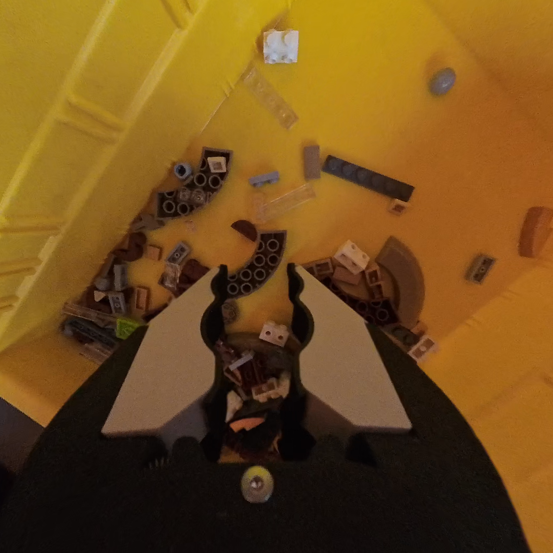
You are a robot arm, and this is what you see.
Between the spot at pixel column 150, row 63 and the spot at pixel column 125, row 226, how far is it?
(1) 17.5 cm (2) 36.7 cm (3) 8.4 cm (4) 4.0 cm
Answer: (3) 8.4 cm
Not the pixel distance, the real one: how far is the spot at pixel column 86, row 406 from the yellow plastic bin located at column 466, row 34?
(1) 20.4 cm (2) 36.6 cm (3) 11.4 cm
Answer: (1) 20.4 cm
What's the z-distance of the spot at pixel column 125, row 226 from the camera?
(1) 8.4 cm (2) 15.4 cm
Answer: (2) 15.4 cm
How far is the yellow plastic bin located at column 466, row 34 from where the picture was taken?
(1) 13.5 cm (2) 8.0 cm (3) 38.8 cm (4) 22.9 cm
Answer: (1) 13.5 cm
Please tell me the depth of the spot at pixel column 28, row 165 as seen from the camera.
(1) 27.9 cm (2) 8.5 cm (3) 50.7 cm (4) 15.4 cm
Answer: (2) 8.5 cm
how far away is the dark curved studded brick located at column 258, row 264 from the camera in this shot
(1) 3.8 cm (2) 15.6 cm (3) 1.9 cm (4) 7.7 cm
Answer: (2) 15.6 cm
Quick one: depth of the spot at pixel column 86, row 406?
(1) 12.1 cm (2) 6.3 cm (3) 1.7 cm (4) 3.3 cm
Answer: (2) 6.3 cm
